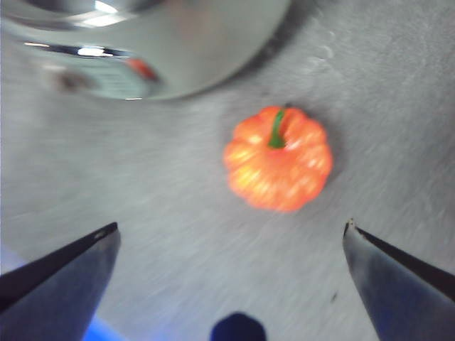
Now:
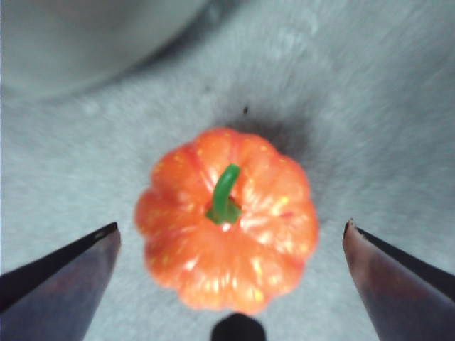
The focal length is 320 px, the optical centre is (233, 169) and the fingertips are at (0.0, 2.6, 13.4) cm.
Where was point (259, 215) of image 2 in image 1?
[295, 145]
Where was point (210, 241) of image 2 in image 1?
[267, 160]
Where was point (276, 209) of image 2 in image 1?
[304, 141]
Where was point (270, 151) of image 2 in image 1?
[302, 114]
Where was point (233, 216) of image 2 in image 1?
[280, 144]
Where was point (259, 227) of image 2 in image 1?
[295, 151]
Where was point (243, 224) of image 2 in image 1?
[286, 151]
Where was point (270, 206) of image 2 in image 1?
[301, 139]
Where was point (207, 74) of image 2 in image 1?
[265, 85]
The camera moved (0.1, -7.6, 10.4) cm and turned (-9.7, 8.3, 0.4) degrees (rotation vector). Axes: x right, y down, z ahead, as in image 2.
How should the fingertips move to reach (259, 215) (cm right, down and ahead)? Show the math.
Same point in image 1: (295, 145)
Lens distortion: small
Without the rotation = (295, 145) rotated by (9.7, -8.3, -0.4) degrees = (248, 90)
Disparity in y = 90 - 215 = -125 px
Pixels from centre = 90 - 169 = -79 px
Depth = (focal length · move down - pixels from centre · move ahead) / disparity = (320 · (-7.6) - (-79) · 10.4) / (-125) = (-2432 - (-821.6)) / (-125) = -1610.4 / (-125) = 12.9 cm
Right of the camera = (x - centre x) · depth / focal length = (259 - 233) · 12.9 / 320 = 1.0 cm
Down from the camera = (y - centre y) · depth / focal length = (215 - 169) · 12.9 / 320 = 1.9 cm
From the fingertips = (right, down, depth) - fingertips = (1.0, 1.9, 12.9) - (0.0, 2.6, 13.4) = (1.0, -0.7, -0.5) cm
Between the fingers? yes
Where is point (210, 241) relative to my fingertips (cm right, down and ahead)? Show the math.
Same point in image 1: (267, 160)
Lens distortion: small
Without the rotation = (267, 160) rotated by (9.7, -8.3, -0.4) degrees = (220, 105)
Disparity in y = 105 - 241 = -136 px
Pixels from centre = 105 - 169 = -64 px
Depth = (focal length · move down - pixels from centre · move ahead) / disparity = (320 · (-7.6) - (-64) · 10.4) / (-136) = (-2432 - (-665.6)) / (-136) = -1766.4 / (-136) = 13.0 cm
Right of the camera = (x - centre x) · depth / focal length = (210 - 233) · 13.0 / 320 = -0.9 cm
Down from the camera = (y - centre y) · depth / focal length = (241 - 169) · 13.0 / 320 = 2.9 cm
From the fingertips = (right, down, depth) - fingertips = (-0.9, 2.9, 13.0) - (0.0, 2.6, 13.4) = (-0.9, 0.3, -0.4) cm
Between the fingers? yes
